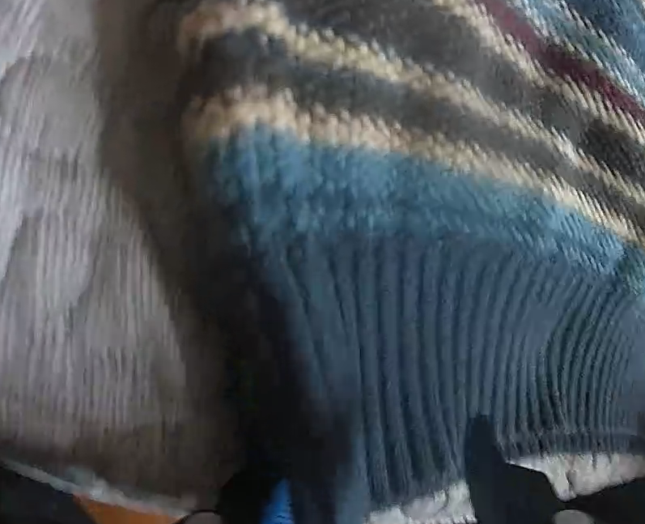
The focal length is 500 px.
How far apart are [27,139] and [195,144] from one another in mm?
32

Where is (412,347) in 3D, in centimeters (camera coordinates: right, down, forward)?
(2.3, 2.2, 12.3)

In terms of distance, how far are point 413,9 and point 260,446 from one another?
0.110m

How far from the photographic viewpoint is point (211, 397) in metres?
0.104

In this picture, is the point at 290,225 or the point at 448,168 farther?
the point at 448,168

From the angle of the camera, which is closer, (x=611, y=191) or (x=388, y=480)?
(x=388, y=480)

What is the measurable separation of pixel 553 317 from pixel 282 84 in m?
0.125

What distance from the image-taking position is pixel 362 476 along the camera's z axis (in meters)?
0.110

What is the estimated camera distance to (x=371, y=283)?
0.116m

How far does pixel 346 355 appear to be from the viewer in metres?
0.111

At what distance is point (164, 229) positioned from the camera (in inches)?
3.69

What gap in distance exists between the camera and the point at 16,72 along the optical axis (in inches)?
2.84

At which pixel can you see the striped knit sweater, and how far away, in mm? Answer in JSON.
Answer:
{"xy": [454, 58], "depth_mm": 121}

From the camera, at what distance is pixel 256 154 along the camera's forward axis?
9.4cm

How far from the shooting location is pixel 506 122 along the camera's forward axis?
136 millimetres

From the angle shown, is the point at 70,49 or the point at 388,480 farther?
the point at 388,480

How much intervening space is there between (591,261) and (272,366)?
0.438 feet

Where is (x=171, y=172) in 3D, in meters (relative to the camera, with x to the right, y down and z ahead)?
(-0.029, -0.017, 0.092)
